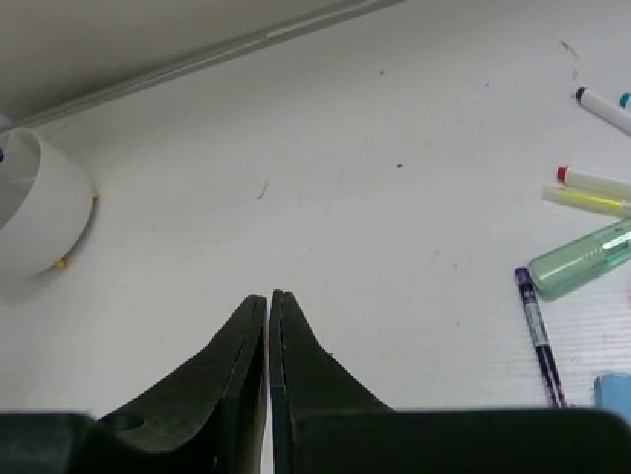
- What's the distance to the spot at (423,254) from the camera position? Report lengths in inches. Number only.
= 18.7
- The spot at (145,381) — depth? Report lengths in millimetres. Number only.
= 538
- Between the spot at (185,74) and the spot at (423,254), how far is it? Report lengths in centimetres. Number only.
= 40.9
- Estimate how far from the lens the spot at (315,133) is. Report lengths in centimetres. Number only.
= 58.4
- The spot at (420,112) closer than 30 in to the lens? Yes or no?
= Yes.
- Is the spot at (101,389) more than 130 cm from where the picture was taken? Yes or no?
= No.
